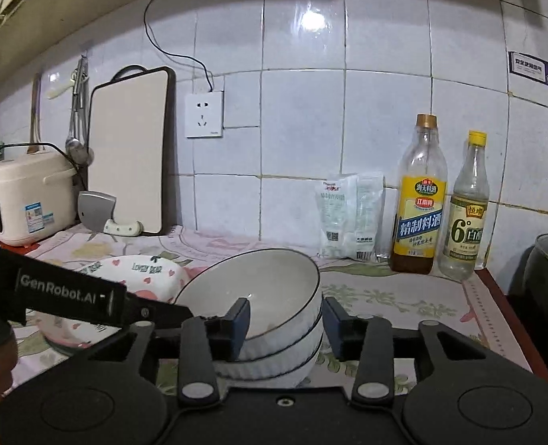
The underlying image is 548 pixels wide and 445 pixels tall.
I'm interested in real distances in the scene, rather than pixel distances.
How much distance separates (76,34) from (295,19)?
2.197ft

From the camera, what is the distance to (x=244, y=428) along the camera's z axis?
0.045 m

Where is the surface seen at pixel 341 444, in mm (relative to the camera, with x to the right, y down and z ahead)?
(11, 39, 40)

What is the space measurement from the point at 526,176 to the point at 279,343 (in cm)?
53.1

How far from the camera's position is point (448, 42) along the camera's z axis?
374 mm

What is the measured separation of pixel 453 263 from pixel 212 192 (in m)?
0.475

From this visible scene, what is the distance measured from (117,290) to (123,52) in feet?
2.306

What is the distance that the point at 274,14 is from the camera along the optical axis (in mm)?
455

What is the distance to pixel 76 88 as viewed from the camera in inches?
23.57

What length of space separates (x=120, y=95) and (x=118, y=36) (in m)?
0.177

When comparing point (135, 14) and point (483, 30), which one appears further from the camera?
point (135, 14)

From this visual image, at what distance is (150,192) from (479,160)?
62.2cm

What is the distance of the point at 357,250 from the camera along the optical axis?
0.480m

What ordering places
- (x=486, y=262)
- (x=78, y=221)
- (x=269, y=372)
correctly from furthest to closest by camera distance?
(x=78, y=221) → (x=486, y=262) → (x=269, y=372)

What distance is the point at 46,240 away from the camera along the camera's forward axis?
22.59 inches

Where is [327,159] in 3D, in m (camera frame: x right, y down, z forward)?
(0.094, -0.111, 0.509)

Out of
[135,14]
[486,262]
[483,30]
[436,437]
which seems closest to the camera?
[436,437]

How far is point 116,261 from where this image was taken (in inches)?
14.95

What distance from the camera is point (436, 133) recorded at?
40.3 cm

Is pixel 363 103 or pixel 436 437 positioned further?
pixel 363 103

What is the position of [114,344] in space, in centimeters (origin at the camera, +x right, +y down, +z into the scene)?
(-4.9, 3.6, 7.5)

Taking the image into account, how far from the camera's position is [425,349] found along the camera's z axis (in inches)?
2.82

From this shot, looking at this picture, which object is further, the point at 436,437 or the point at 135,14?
the point at 135,14
